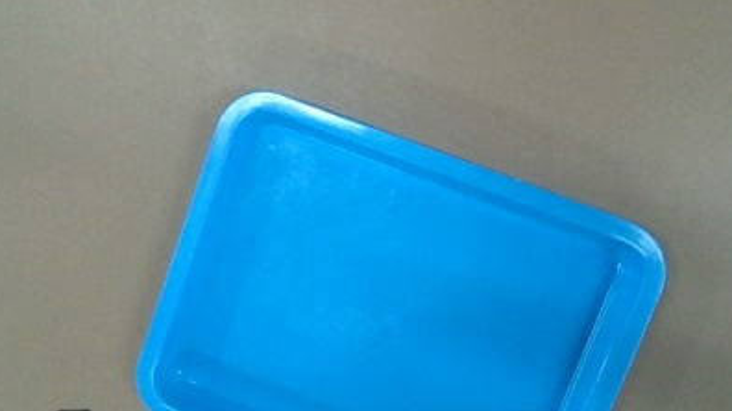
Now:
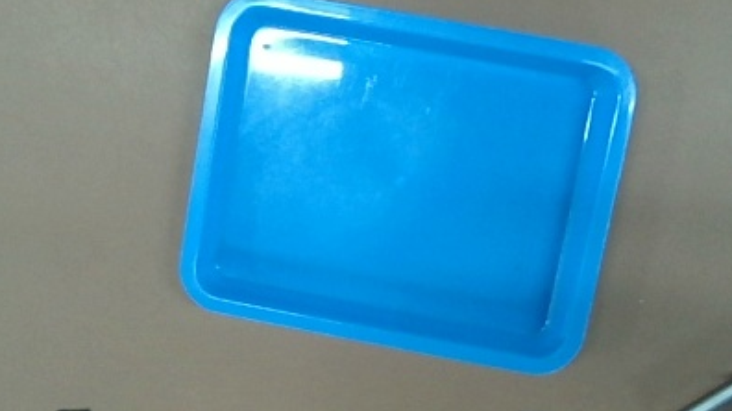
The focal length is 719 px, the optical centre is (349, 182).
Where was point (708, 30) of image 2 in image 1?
out of view
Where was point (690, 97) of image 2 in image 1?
[724, 289]
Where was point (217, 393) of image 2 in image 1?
out of view
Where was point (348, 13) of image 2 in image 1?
[364, 135]
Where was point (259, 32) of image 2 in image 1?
[266, 132]
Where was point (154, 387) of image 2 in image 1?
out of view
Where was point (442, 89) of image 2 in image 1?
[453, 230]
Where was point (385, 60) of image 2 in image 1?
[397, 186]
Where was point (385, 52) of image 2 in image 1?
[398, 179]
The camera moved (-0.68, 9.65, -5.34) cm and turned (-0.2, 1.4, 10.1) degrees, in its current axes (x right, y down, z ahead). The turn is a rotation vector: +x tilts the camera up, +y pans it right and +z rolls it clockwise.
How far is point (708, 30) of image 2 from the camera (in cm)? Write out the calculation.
Match in image 1: out of view, so can't triangulate
Estimated depth: about 57.1 cm
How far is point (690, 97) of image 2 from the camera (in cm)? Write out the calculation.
Match in image 1: (724, 289)
Lens distortion: small
Corrected for the turn = (724, 289) rotated by (0.2, -1.4, -10.1) degrees = (714, 220)
Parallax in y = 220 - 97 = 123 px
Pixels from centre = 220 - 182 = 38 px
Depth = (focal length * move down - pixels from centre * move ahead) / parallax = (719 * 9.65 - 38 * (-5.34)) / 123 = (6938.35 - (-202.92)) / 123 = 7141.27 / 123 = 58.1 cm
